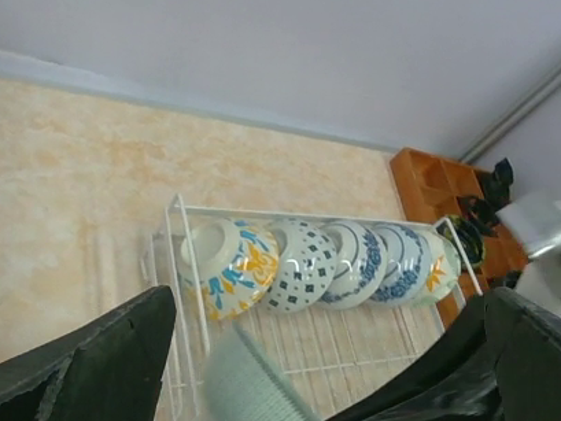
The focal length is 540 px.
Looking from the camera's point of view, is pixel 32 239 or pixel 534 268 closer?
pixel 534 268

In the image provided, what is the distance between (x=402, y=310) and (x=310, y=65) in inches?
15.79

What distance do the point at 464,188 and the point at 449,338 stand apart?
0.785 meters

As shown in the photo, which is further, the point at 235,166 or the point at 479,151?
the point at 479,151

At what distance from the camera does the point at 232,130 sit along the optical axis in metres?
0.847

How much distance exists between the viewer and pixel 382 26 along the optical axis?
796 millimetres

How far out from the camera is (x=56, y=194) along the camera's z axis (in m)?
0.645

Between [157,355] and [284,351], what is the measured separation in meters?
0.546

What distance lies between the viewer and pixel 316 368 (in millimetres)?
668

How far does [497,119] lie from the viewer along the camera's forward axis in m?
1.056

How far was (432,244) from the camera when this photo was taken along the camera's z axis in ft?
2.272

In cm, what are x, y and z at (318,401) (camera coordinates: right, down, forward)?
(4.7, 23.4, 64.7)

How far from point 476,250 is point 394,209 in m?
0.160

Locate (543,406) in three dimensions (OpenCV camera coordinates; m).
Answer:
(0.054, 0.040, 0.103)

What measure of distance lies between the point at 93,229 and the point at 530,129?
828mm

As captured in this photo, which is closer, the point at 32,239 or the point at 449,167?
the point at 32,239

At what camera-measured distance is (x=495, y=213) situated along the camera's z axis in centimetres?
95.3

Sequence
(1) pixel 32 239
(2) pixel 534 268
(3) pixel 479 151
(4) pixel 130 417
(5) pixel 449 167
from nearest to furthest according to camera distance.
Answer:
(4) pixel 130 417 → (2) pixel 534 268 → (1) pixel 32 239 → (5) pixel 449 167 → (3) pixel 479 151

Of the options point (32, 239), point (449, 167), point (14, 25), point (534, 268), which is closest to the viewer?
point (534, 268)

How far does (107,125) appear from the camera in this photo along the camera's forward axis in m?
0.737

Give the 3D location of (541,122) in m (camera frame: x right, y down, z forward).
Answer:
(0.506, -0.171, 1.006)

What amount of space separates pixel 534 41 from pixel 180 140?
24.20 inches

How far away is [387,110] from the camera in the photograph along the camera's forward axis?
0.963 meters
